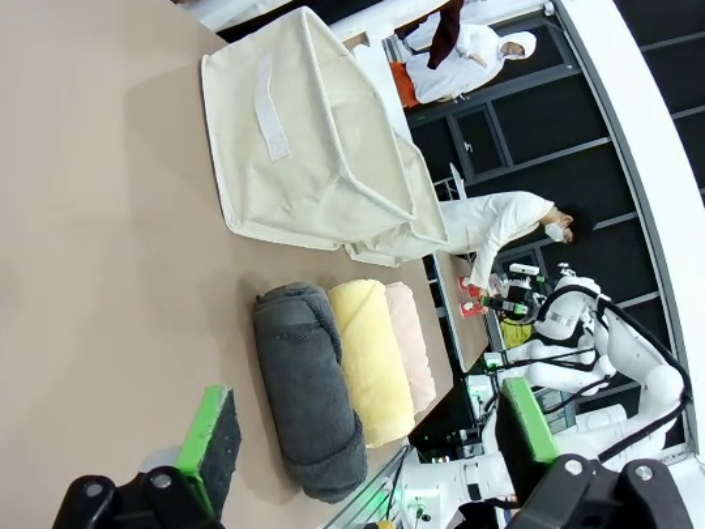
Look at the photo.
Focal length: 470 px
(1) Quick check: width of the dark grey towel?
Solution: About 2.9 inches across.
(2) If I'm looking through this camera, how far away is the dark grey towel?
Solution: I'd estimate 16.3 inches.
